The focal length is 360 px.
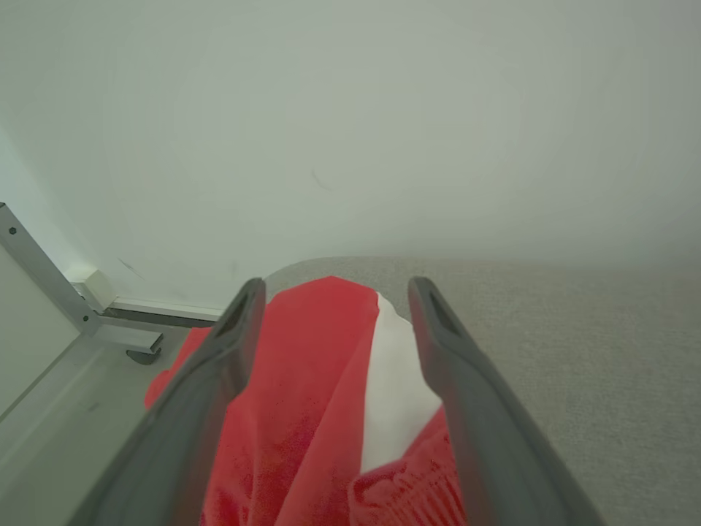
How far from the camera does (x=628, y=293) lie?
0.292 m

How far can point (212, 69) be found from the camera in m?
0.442

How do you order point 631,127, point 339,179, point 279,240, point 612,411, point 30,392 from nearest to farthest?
1. point 612,411
2. point 631,127
3. point 339,179
4. point 279,240
5. point 30,392

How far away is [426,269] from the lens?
0.360 m

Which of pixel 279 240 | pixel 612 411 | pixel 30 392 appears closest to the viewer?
pixel 612 411

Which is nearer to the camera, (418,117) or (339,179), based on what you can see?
(418,117)

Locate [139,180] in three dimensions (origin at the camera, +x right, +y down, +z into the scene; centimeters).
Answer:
(-34.5, -13.6, 56.9)

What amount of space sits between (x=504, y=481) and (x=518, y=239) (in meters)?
0.465

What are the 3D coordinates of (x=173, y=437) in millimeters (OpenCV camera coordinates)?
(-31, 31, 59)

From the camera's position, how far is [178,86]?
0.464 m

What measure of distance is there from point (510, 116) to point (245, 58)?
0.312 m

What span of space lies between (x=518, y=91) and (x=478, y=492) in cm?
41.8

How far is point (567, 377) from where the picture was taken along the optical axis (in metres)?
0.230

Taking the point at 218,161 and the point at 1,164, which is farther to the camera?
the point at 1,164

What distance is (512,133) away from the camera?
0.405 metres

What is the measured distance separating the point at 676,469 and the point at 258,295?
0.758 ft

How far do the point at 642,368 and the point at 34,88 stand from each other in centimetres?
80.4

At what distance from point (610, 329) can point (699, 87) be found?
273 mm

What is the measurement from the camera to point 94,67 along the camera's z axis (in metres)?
0.476

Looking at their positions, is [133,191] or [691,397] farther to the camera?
[133,191]

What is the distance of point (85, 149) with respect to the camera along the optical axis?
0.560 metres

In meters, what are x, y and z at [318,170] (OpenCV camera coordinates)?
(-0.042, -0.125, 0.488)

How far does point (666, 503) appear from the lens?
166mm
